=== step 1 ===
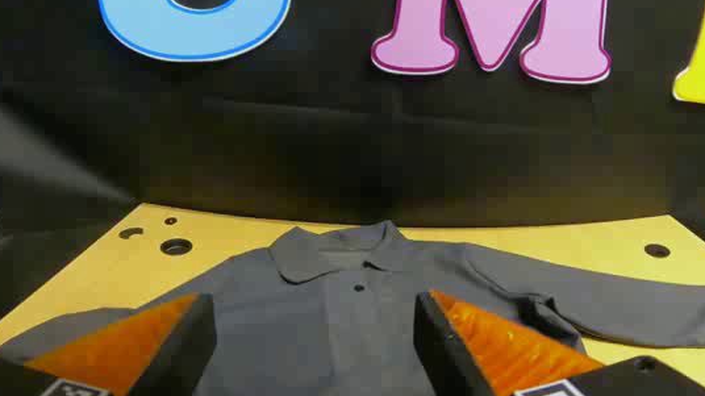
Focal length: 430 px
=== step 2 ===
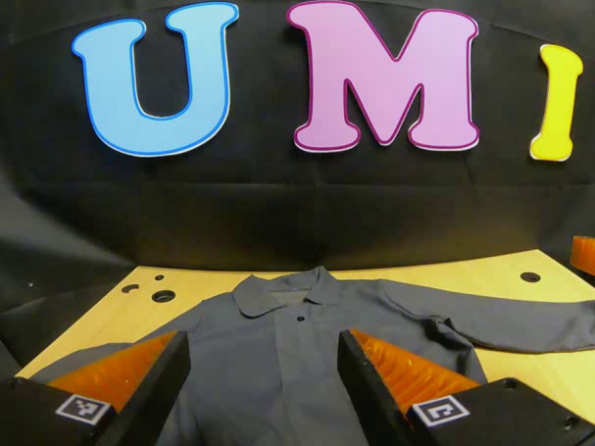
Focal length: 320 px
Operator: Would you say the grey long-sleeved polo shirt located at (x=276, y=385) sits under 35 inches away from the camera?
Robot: Yes
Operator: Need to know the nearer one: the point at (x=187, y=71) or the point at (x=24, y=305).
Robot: The point at (x=187, y=71)
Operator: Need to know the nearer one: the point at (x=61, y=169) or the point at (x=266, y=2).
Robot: The point at (x=266, y=2)
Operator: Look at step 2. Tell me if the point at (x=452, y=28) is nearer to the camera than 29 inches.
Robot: Yes
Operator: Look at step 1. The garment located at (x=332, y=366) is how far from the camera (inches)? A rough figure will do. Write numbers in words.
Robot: Seventeen inches
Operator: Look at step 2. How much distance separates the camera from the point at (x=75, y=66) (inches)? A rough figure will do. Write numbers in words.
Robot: Seventeen inches
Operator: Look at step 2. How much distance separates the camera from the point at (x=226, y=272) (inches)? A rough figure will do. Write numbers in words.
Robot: Twenty-nine inches
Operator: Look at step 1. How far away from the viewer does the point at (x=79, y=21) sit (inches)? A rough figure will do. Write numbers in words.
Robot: Nineteen inches
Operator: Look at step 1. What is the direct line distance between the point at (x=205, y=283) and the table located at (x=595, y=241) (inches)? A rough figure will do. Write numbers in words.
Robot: Twenty-four inches
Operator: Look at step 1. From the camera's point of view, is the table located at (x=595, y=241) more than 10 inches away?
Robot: Yes
